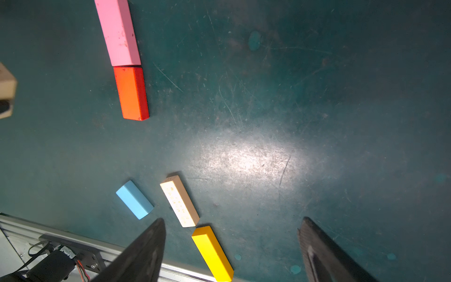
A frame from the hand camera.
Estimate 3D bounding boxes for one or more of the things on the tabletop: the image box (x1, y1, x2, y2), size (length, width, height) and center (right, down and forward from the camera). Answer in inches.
orange block: [114, 67, 149, 121]; [2.2, 1.3, 0.6]; [-4.5, -2.2, 7.8] in

